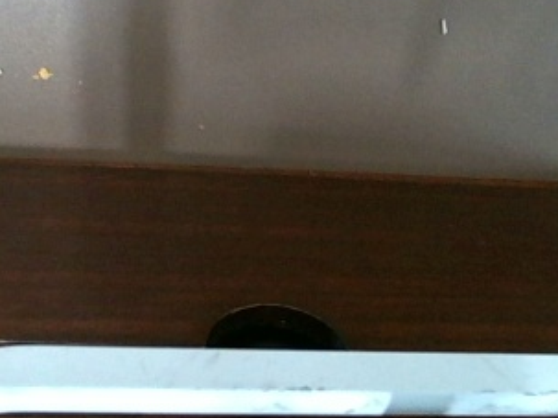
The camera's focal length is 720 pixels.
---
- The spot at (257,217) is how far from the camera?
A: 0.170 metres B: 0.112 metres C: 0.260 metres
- C
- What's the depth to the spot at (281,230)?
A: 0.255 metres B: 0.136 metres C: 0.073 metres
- A
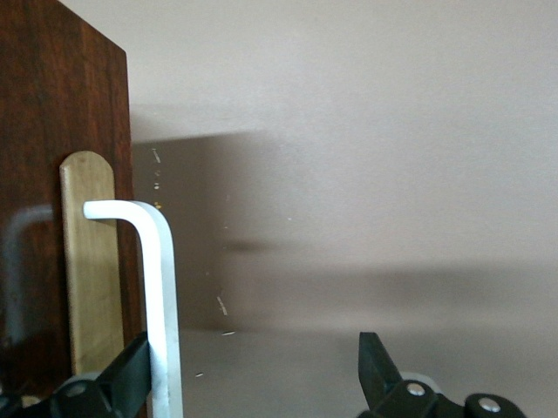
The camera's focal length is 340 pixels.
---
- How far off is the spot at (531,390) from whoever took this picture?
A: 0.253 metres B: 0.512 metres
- A
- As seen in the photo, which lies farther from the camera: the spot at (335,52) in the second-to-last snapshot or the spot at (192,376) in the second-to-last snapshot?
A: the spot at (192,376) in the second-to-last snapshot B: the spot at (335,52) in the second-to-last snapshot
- B
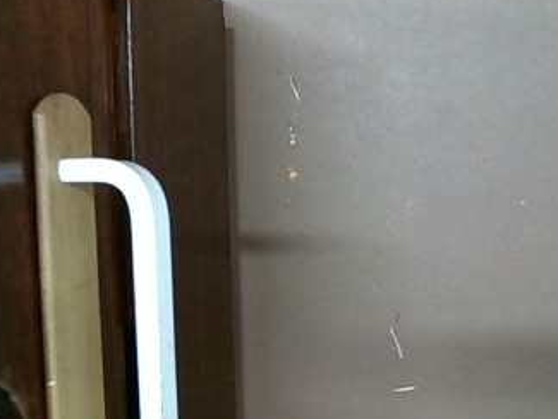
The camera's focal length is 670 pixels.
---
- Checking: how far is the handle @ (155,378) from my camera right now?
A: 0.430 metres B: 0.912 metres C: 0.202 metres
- C
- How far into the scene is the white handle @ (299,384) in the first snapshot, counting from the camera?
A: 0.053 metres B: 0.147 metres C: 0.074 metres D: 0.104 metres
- B
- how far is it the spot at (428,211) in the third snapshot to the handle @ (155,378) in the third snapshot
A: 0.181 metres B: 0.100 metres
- A
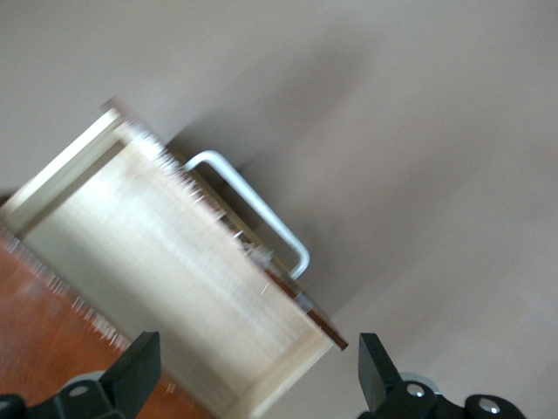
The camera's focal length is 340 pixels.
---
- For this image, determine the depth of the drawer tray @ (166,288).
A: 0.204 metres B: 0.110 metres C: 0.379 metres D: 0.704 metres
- C
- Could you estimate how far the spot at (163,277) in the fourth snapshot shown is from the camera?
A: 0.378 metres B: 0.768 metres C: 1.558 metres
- A
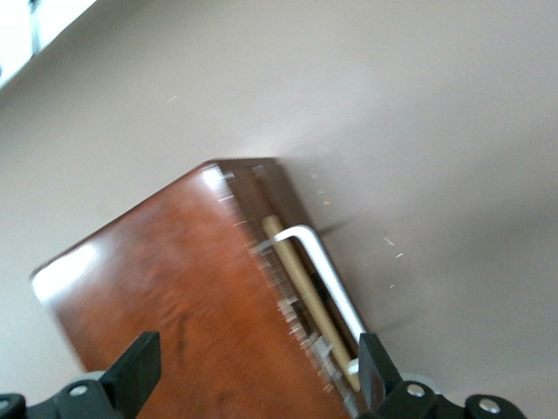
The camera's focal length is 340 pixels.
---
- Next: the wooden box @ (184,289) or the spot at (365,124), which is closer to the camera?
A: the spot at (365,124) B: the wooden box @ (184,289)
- B
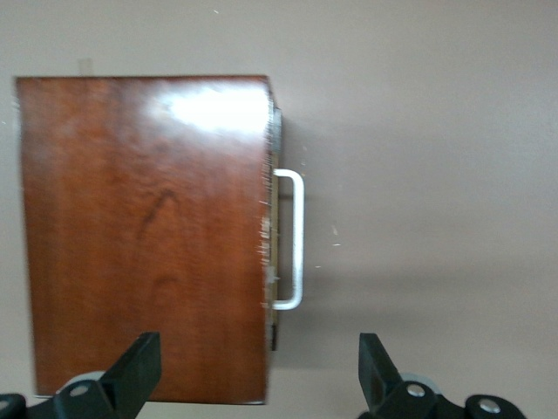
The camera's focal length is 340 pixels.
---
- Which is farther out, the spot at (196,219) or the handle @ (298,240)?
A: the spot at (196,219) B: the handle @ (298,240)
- B
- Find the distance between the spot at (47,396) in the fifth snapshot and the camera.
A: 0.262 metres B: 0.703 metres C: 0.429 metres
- B
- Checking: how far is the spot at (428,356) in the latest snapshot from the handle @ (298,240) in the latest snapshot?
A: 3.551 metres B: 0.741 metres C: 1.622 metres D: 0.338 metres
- D
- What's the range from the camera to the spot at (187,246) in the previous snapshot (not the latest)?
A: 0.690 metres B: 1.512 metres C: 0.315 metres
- C
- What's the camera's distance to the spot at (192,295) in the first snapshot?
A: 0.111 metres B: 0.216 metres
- B
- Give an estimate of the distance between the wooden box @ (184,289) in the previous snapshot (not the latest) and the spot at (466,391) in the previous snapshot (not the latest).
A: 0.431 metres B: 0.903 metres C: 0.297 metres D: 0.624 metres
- A
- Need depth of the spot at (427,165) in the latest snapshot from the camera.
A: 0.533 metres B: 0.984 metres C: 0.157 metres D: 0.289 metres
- A
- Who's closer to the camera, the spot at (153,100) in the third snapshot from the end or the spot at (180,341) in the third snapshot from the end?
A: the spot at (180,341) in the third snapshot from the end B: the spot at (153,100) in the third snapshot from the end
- A
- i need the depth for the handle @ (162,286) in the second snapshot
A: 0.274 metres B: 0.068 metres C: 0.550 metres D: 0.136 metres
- D
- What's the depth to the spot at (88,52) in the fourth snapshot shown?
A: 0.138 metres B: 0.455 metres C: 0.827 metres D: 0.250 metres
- B
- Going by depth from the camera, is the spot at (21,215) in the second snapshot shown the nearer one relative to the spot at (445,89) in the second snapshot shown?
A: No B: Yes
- B
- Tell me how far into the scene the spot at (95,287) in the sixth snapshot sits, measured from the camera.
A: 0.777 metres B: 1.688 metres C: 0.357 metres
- C
